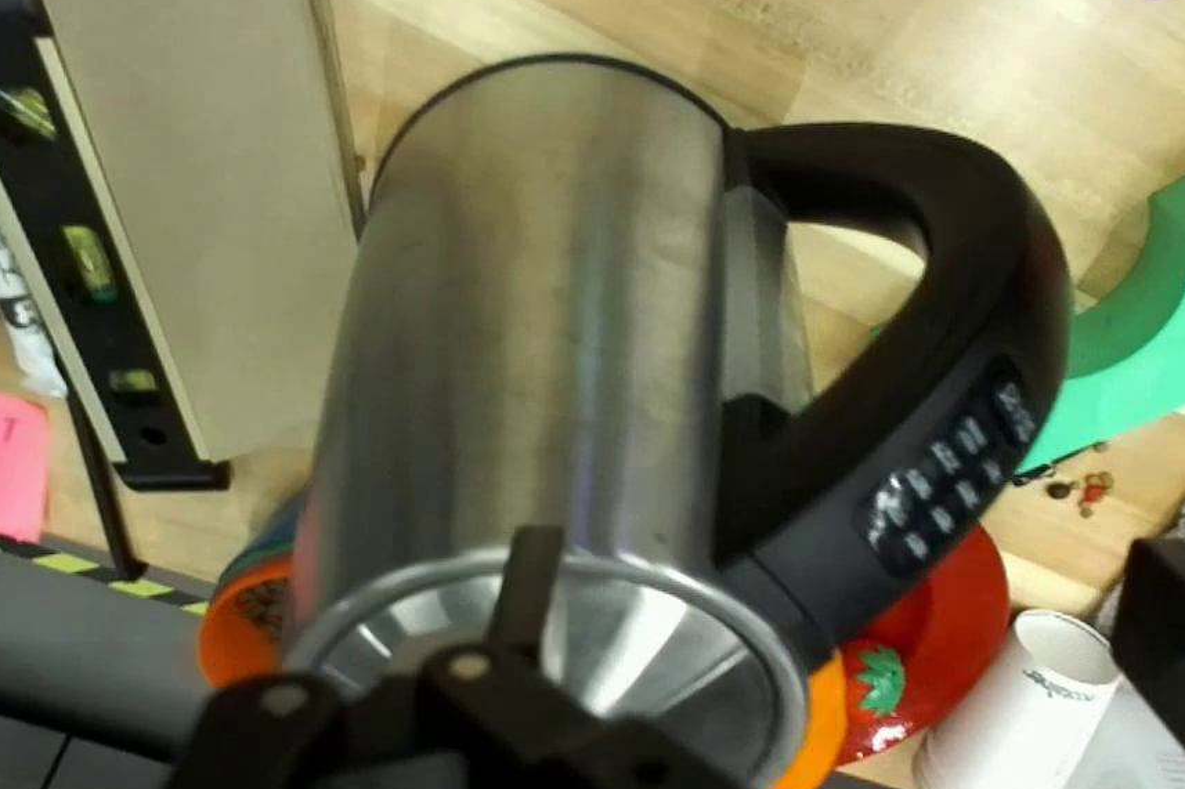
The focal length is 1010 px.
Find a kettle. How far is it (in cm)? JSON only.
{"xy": [568, 384], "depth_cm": 22.0}
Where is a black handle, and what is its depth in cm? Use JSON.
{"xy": [956, 377], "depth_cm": 20.8}
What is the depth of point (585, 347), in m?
0.228
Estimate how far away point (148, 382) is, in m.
0.415
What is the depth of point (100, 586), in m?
2.003
